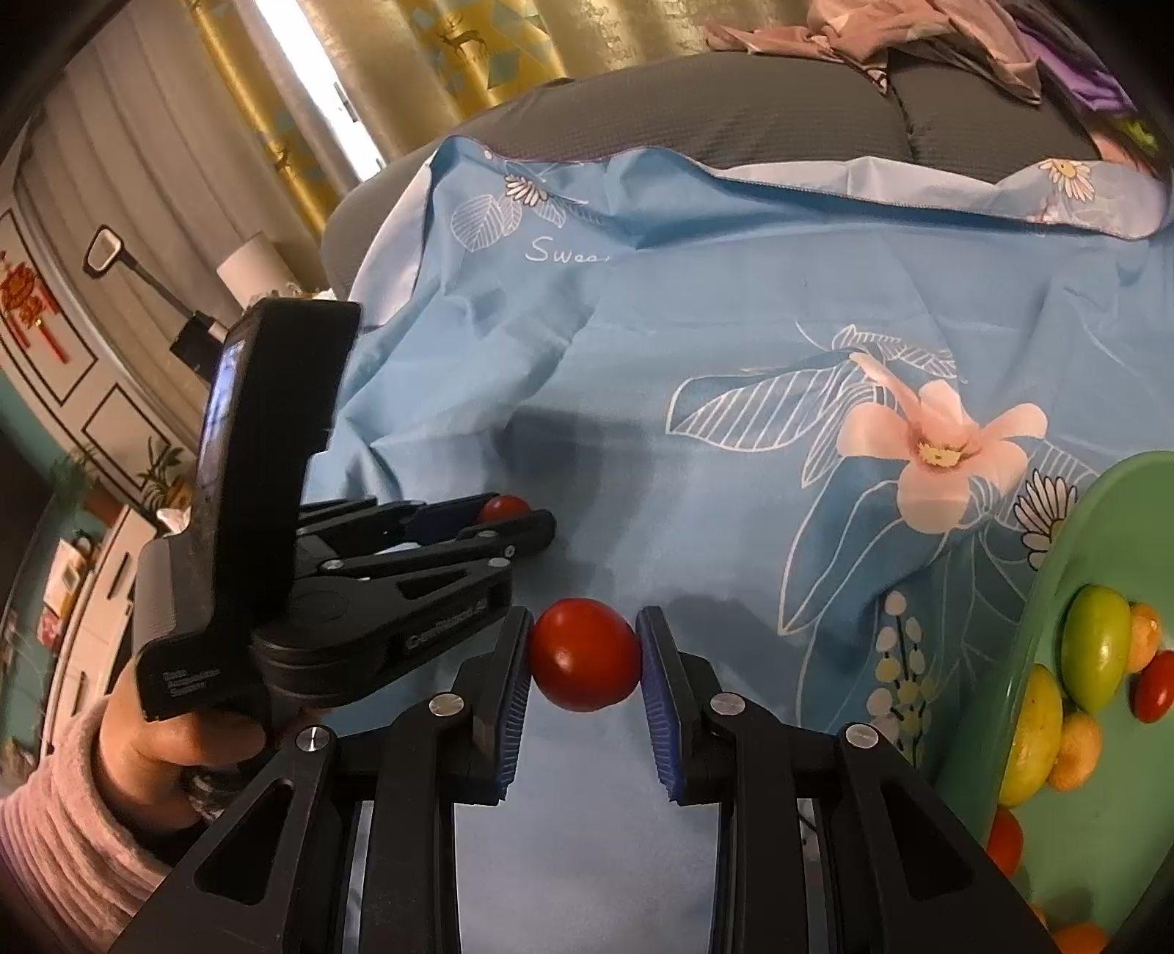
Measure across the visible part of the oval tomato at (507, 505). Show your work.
True size ≈ 2.2 cm
Edge pixels: (479, 511), (526, 502)
Size in the image = √((526 - 479)² + (511 - 502)²) = 48 px
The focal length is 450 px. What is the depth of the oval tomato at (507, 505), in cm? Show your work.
Depth = focal length × true size / size in the image = 450 × 2.2 / 48 = 20.6 cm
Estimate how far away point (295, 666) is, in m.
0.083
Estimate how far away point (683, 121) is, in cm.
30.7
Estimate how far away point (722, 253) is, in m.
0.329
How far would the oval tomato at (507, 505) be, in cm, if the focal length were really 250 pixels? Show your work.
Depth = focal length × true size / size in the image = 250 × 2.2 / 48 = 11.5 cm
